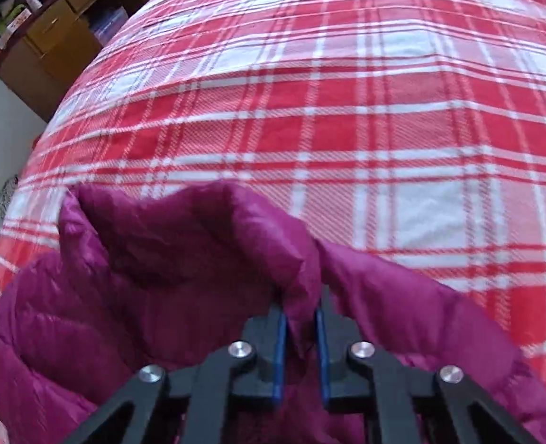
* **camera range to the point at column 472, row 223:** 0.132 meters.
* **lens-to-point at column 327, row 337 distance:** 0.083 meters.
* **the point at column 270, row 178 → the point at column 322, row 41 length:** 0.151 meters.
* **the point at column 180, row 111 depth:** 0.231 meters.
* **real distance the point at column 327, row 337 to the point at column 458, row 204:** 0.114 meters.
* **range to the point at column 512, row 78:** 0.156 meters.
